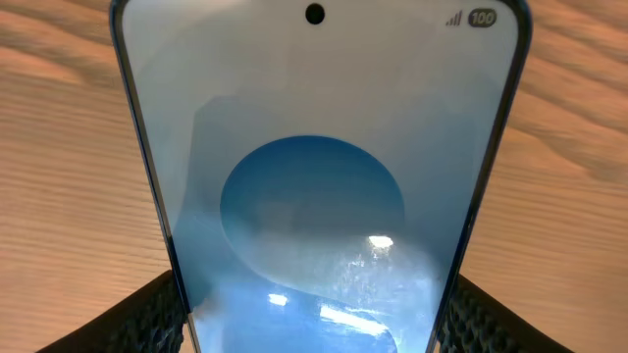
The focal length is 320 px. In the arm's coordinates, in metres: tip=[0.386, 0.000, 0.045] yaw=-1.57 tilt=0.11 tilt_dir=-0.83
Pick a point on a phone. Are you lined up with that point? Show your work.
Phone: at (319, 108)
Where the gripper would land: (313, 289)
Error right in the image ≈ 0.000 m
Error up in the image ≈ 0.056 m
Image right, in the arm's axes = (cos(yaw), sin(yaw)) = (cos(-1.57), sin(-1.57)) = (0.001, -1.000)
Image up, in the arm's axes = (-sin(yaw), cos(yaw)) = (1.000, 0.001)
Move = error right * image right + error up * image up = 0.000 * (0.001, -1.000) + 0.056 * (1.000, 0.001) = (0.056, 0.000) m
New position = tip + move = (0.386, 0.000) + (0.056, 0.000) = (0.442, 0.000) m
Distance to move = sqrt(0.056^2 + 0.000^2) = 0.056 m
Lined up (within 0.02 m)? 0.056 >= 0.02, so no
